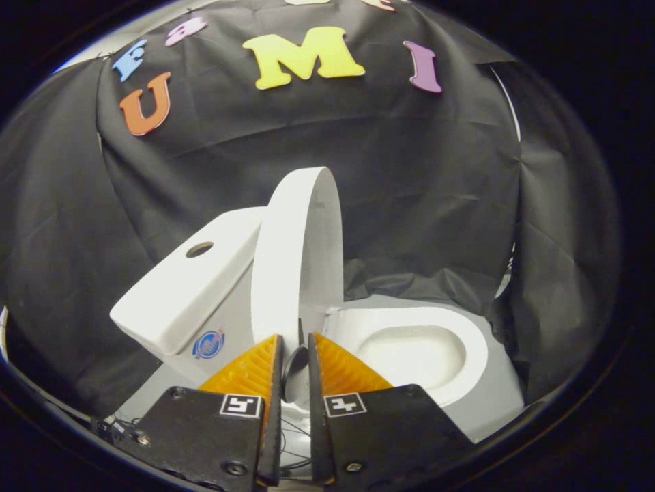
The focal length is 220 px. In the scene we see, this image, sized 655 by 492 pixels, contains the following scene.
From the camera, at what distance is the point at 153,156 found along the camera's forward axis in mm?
661

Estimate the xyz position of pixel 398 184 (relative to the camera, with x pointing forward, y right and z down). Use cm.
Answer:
(86.1, 30.4, -29.5)

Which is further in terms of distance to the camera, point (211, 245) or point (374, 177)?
point (374, 177)

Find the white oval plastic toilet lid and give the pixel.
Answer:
(295, 260)

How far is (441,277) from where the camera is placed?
41.21 inches

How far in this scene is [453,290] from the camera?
99.6 centimetres

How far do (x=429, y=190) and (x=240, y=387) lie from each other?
3.256ft

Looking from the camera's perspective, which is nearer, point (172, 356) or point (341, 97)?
point (172, 356)

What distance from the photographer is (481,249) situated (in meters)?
0.857

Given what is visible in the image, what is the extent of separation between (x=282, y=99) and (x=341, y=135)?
0.279 m

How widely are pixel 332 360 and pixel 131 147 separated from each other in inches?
45.51

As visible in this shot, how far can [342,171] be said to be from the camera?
83.2 cm

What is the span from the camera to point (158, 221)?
81.4 centimetres

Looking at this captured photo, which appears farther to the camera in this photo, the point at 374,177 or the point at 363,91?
the point at 374,177

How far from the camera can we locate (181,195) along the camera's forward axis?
2.617 feet

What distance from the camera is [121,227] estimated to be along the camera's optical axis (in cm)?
67.3

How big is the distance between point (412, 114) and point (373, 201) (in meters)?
0.470

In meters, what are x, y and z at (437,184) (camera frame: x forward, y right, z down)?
(0.834, 0.487, -0.300)
